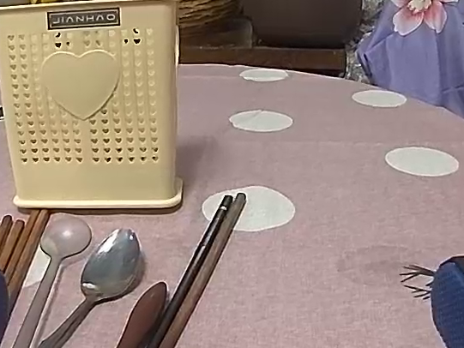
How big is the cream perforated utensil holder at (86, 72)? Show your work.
Actual size ~ 15.5 cm
Edge pixels: (83, 1), (87, 208)
Size in the image = sqrt((87 - 83)**2 + (208 - 1)**2) = 207 px
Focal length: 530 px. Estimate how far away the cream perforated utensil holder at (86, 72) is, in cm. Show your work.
Distance from the camera = focal length * actual size / size in the image = 530 * 15.5 / 207 = 39.7 cm
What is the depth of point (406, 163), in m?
0.472
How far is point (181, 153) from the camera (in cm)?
50.6
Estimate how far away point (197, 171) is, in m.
0.467
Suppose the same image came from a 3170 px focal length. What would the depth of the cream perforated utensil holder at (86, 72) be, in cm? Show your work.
Distance from the camera = focal length * actual size / size in the image = 3170 * 15.5 / 207 = 237.4 cm
